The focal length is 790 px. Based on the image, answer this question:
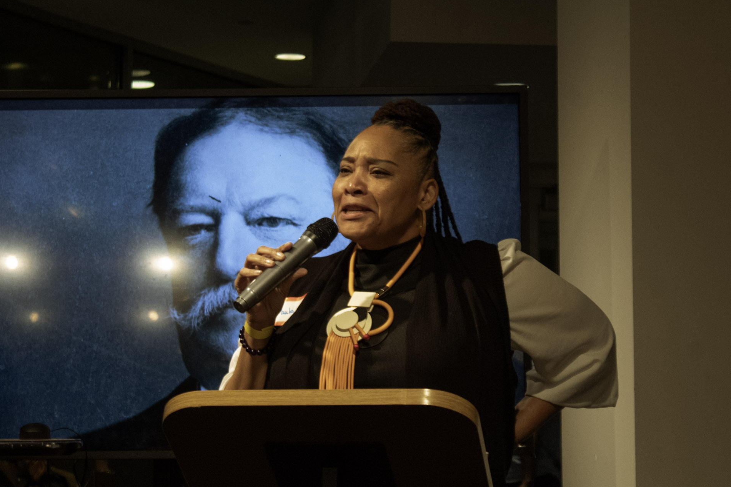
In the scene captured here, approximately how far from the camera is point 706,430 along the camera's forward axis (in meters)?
1.83

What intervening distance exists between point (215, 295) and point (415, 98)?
2.91 ft

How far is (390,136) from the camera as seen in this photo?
5.29ft

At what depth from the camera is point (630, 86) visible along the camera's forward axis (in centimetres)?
189

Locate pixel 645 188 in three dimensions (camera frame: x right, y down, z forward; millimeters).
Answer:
(666, -131, 1874)

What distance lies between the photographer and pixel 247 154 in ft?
8.34

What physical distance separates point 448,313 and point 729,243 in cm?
80

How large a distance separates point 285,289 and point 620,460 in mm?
958

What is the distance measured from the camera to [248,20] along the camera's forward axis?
4892 mm

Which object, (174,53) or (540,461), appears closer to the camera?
(540,461)

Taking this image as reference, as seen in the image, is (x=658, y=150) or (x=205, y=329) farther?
(x=205, y=329)

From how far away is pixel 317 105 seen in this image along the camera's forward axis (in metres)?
2.53

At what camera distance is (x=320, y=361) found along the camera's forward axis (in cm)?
151

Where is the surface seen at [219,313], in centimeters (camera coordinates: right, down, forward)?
(-46, 22, 249)

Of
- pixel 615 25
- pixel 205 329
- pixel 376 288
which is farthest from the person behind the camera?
pixel 205 329

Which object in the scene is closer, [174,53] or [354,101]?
[354,101]

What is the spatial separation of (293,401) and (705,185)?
137 cm

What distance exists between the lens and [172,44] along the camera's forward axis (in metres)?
5.14

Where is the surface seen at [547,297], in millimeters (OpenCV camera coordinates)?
(362, 108, 1565)

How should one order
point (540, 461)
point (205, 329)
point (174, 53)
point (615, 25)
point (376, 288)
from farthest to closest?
1. point (174, 53)
2. point (540, 461)
3. point (205, 329)
4. point (615, 25)
5. point (376, 288)

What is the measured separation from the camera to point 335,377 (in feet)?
4.74

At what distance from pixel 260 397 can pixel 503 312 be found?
0.76 meters

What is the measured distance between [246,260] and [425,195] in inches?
16.7
